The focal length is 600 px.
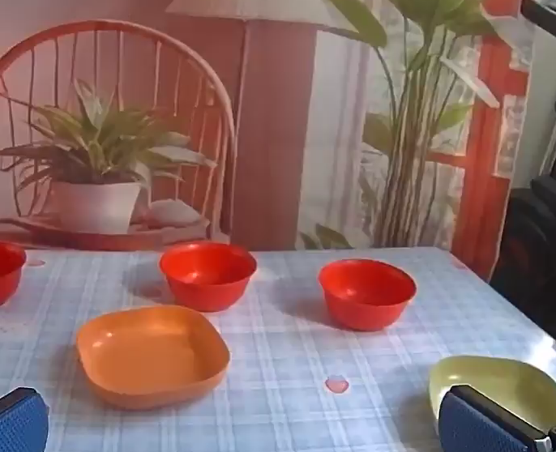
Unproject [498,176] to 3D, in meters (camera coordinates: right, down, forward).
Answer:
(0.401, -0.090, 1.055)

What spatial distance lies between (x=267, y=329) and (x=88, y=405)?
0.24 m

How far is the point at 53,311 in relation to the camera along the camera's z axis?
69.8 cm

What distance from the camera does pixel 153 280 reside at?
2.603 ft

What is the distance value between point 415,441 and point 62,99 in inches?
27.03

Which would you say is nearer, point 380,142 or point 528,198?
point 380,142

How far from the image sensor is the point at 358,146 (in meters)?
0.99

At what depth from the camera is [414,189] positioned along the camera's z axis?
1037 mm

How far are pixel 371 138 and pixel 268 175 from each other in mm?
180

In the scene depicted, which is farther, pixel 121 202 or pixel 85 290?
pixel 121 202

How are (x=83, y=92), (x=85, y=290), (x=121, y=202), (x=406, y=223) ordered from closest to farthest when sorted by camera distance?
(x=85, y=290) < (x=83, y=92) < (x=121, y=202) < (x=406, y=223)

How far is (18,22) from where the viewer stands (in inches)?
31.86

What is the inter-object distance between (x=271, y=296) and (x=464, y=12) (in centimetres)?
56.2

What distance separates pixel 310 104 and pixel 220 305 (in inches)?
15.05

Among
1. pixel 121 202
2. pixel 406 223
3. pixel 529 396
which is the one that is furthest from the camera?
pixel 406 223

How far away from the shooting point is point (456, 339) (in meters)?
0.71

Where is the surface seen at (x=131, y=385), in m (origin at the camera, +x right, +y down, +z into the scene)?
(-0.146, 0.160, 0.585)

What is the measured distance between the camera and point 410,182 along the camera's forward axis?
40.65 inches

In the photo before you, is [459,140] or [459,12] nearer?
[459,12]

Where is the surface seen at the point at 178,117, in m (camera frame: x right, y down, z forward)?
(-0.151, -0.168, 0.917)

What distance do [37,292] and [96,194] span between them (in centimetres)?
25.2

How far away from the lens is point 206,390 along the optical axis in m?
0.58

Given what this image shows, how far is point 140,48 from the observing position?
862 millimetres
